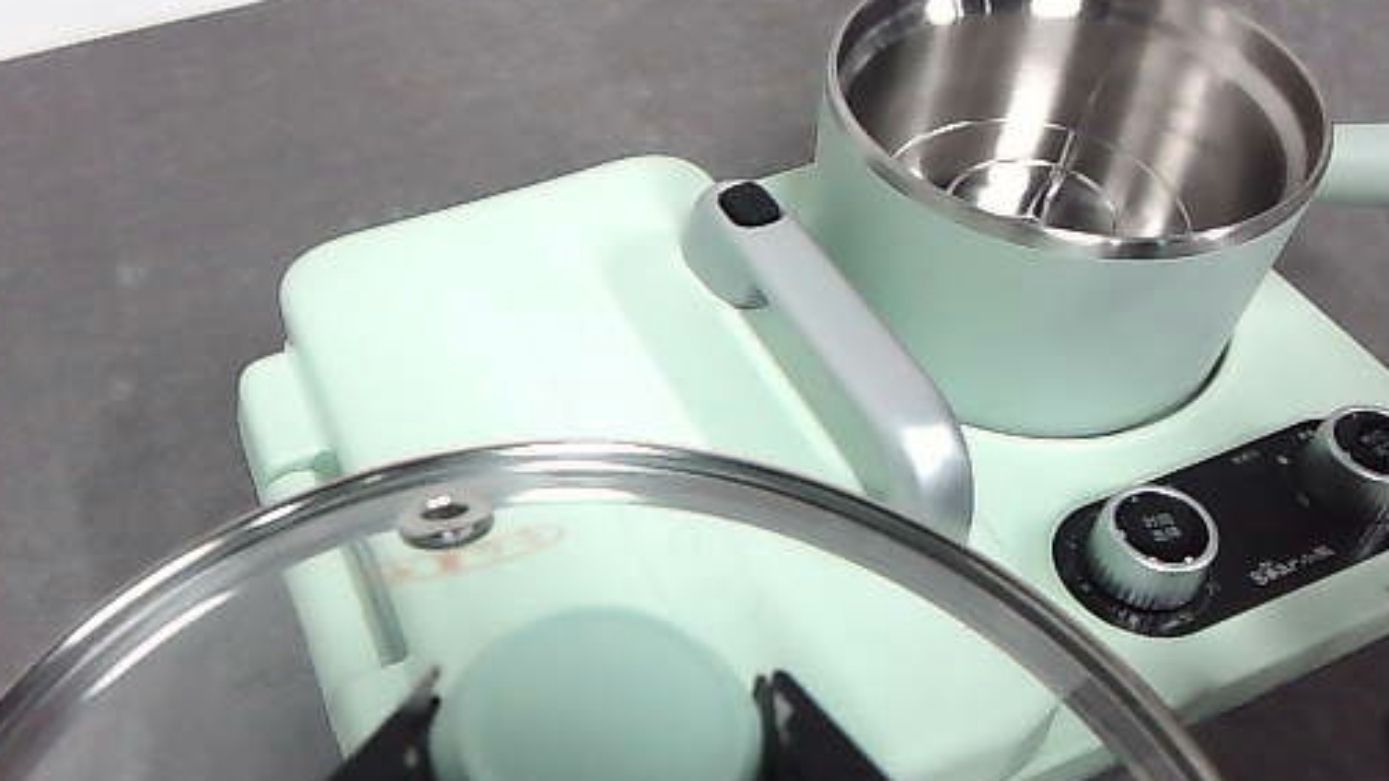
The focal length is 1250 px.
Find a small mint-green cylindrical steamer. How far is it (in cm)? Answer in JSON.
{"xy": [1072, 158], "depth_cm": 48.0}
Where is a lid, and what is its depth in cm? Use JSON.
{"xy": [189, 713], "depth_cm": 17.2}
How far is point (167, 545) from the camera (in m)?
0.467
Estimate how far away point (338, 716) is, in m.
0.179
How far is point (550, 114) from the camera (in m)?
0.638
